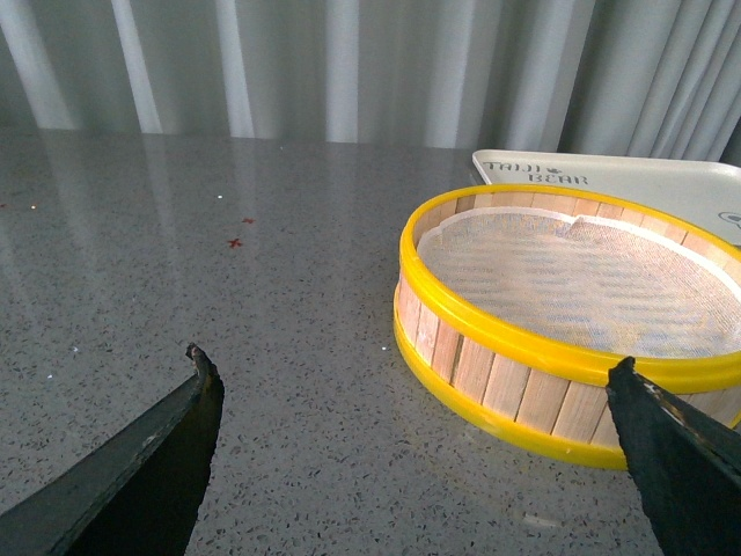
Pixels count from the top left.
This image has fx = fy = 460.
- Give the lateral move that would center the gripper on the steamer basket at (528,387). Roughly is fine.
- Right 7 cm
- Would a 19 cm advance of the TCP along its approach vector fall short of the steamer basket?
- No
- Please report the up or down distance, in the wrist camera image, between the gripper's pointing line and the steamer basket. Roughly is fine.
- Down 8 cm
